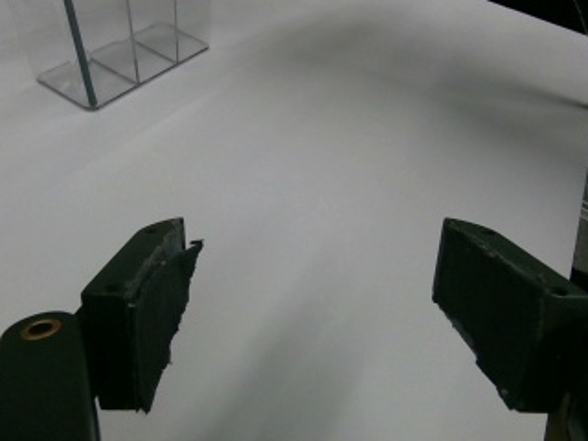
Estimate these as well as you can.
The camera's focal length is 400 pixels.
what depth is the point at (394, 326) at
7.9 inches.
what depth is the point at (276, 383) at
6.8 inches.
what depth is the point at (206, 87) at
11.8 inches.
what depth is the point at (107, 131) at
9.9 inches.
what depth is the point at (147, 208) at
8.6 inches.
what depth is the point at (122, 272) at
2.9 inches.
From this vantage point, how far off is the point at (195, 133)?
10.4 inches.
